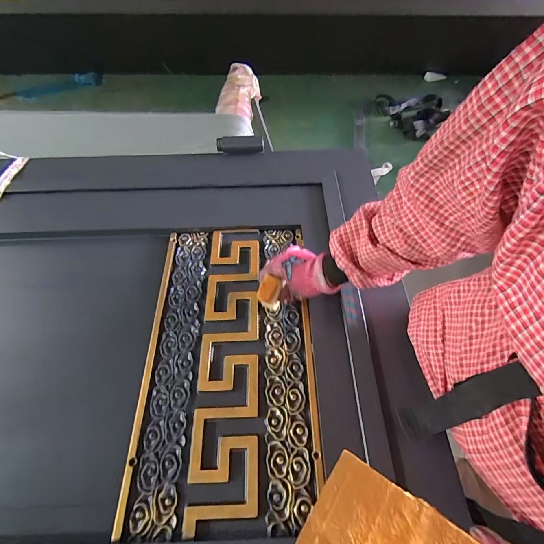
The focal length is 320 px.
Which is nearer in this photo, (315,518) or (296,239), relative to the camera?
(315,518)

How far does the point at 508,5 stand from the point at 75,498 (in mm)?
2421

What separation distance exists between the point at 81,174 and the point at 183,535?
2.260 feet

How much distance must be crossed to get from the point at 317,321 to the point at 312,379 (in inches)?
4.14

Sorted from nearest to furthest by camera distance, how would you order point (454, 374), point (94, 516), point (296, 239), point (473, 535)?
point (473, 535) → point (454, 374) → point (94, 516) → point (296, 239)

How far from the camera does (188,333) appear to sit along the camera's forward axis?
560mm

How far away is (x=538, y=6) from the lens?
149.7cm

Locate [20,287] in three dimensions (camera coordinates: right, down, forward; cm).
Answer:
(-49.9, 2.8, 65.2)

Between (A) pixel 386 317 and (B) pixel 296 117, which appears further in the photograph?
(B) pixel 296 117

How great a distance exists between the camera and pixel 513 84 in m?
0.201

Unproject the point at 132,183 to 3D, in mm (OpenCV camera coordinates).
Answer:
(-303, -195, 697)

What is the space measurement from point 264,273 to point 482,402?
32.9cm

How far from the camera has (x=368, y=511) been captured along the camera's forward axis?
1.062 feet

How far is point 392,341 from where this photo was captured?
559 millimetres

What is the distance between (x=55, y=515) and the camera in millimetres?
452

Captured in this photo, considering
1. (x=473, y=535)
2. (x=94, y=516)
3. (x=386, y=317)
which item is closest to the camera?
(x=473, y=535)

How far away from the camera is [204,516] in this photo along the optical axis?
1.411 feet

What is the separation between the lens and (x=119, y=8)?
4.750 feet

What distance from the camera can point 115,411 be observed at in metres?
0.527

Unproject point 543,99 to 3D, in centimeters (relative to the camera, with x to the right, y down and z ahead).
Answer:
(14.2, -9.1, 16.0)

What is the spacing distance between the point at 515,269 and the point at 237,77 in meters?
1.051

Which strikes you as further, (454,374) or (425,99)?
(425,99)

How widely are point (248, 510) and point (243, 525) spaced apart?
16mm
